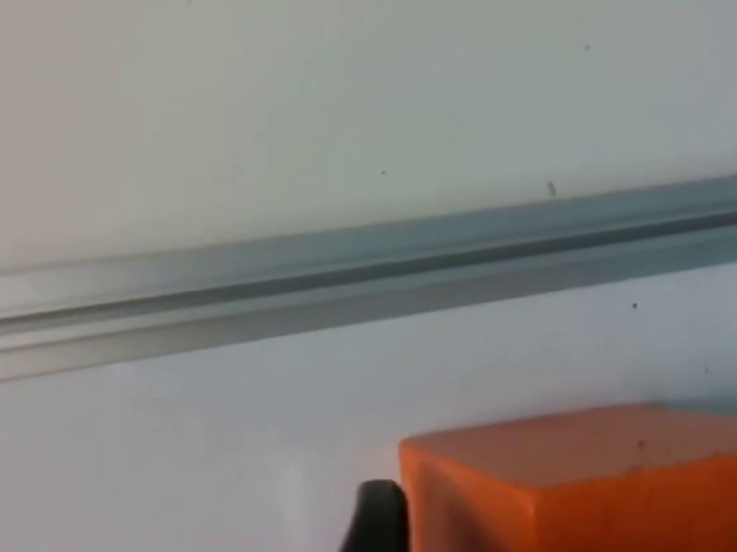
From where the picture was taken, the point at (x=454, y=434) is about 0.15 m away.
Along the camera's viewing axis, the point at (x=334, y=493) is 0.15 m out.
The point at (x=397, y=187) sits 0.16 m from the camera.
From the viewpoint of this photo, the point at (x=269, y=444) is 0.15 m away.
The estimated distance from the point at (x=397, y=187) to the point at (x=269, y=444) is 0.06 m.
